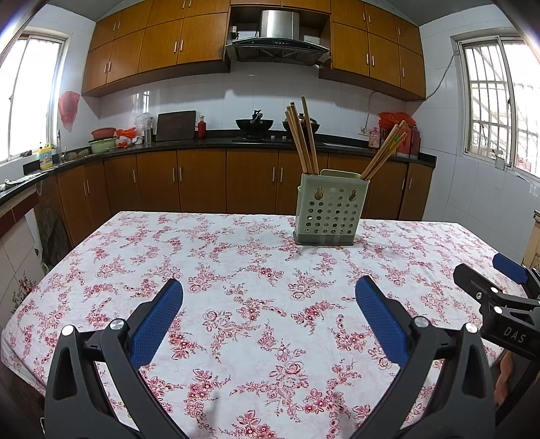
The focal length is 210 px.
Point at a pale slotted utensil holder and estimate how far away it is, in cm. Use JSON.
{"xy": [329, 220], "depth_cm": 38.7}
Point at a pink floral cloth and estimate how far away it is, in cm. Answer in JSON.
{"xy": [270, 348], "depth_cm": 19.4}
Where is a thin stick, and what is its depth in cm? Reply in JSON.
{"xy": [314, 159], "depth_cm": 33.0}
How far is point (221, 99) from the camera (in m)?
1.72
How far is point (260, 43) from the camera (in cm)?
118.0
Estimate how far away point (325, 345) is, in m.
0.20
